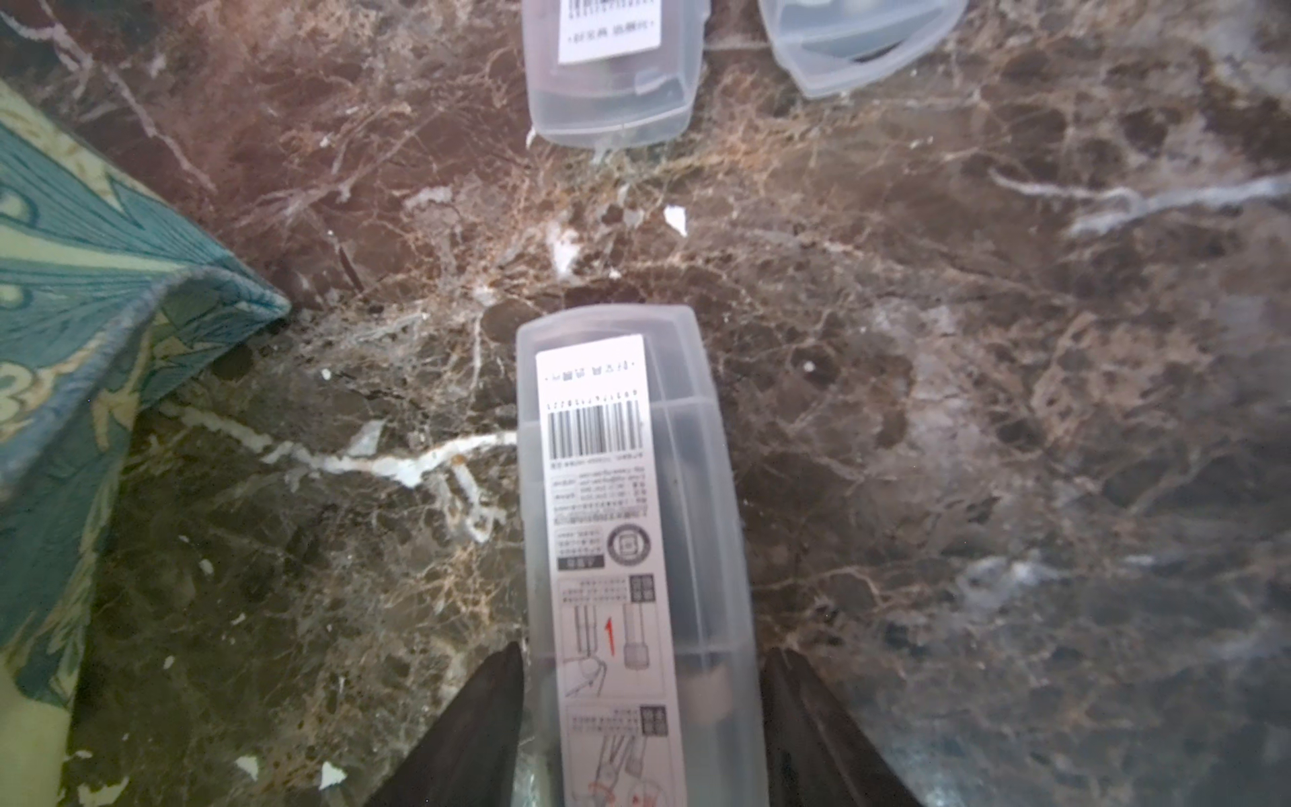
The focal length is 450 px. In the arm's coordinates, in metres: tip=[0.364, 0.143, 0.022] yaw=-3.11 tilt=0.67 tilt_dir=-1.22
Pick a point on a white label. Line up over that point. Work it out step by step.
White label: at (616, 670)
Where the gripper would land: (642, 672)
Offset right in the picture ~ -0.003 m
Offset up in the picture ~ 0.003 m
Picture right, in the arm's axes = (cos(yaw), sin(yaw)) = (cos(-3.11), sin(-3.11)) = (-1.000, -0.032)
Picture up, in the arm's axes = (-sin(yaw), cos(yaw)) = (0.032, -1.000)
Move = offset right * picture right + offset up * picture up = -0.003 * (-1.000, -0.032) + 0.003 * (0.032, -1.000) = (0.003, -0.003) m
Target = tip + move = (0.364, 0.143) + (0.003, -0.003) = (0.367, 0.140) m
Distance to move = sqrt(0.003**2 + (-0.003)**2) = 0.004 m
Already lined up (within 0.02 m)? 0.004 < 0.02, so yes
